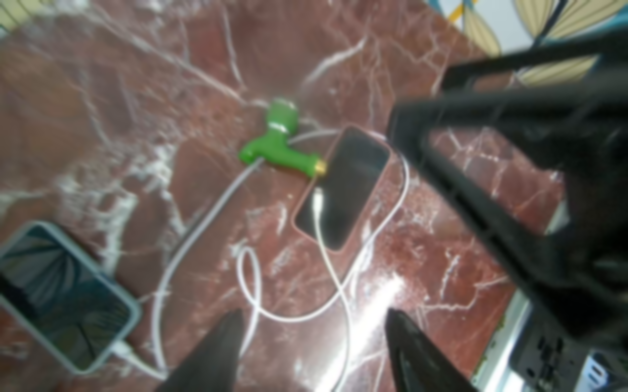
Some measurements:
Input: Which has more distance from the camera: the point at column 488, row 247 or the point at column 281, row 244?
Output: the point at column 281, row 244
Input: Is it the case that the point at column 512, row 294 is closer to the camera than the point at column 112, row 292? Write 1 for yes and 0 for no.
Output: 0
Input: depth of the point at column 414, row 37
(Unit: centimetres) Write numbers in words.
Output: thirty-four centimetres
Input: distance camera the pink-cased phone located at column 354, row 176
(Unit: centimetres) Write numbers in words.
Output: twenty-eight centimetres
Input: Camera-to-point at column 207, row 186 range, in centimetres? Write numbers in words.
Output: twenty-seven centimetres
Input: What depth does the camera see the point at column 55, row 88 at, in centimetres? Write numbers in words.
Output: twenty-seven centimetres
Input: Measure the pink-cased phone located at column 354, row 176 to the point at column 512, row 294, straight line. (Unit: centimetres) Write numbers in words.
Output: twenty-five centimetres
